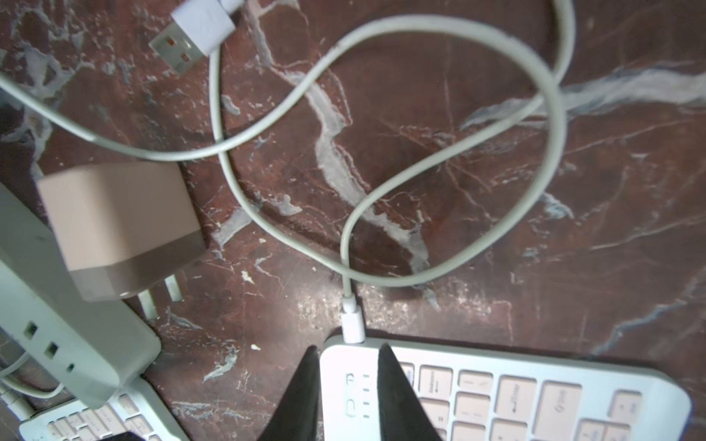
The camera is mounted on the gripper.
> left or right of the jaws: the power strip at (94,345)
left
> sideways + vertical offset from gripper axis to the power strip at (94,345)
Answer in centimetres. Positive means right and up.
[-13.0, -2.3]
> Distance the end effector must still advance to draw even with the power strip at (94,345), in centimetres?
2.2
